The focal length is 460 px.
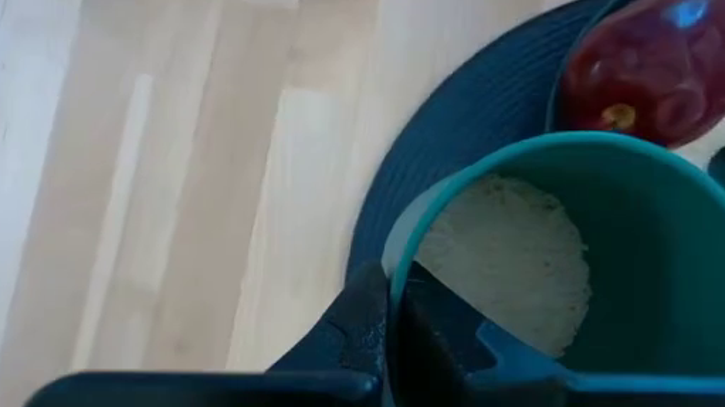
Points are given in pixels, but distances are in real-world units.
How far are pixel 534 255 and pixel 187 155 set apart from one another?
0.204 meters

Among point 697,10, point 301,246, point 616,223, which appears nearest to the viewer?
point 616,223

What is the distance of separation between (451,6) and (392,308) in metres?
0.228

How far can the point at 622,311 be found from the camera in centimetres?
14.0

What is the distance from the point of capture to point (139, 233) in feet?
0.876

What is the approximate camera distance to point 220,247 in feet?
0.866

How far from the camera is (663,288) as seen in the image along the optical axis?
12.8 centimetres

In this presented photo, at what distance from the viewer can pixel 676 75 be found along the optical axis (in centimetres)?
18.6

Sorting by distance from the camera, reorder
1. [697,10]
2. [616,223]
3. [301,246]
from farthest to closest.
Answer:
[301,246] > [697,10] > [616,223]

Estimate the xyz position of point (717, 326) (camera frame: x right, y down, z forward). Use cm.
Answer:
(8.5, 3.0, 11.4)

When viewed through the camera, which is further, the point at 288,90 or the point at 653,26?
the point at 288,90

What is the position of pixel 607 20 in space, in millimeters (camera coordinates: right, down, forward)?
(110, -83, 209)

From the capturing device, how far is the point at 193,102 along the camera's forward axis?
0.271 m

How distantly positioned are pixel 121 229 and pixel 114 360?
0.077 m

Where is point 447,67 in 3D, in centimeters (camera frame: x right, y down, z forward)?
(4.9, -7.8, 26.5)

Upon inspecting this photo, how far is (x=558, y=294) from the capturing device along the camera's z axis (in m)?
0.152

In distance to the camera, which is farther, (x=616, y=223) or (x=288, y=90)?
(x=288, y=90)

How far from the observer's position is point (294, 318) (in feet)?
0.851

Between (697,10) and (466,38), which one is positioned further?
(466,38)

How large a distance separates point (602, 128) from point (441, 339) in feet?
0.596

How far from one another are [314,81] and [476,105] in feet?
0.308

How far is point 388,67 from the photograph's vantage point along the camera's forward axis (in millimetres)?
267
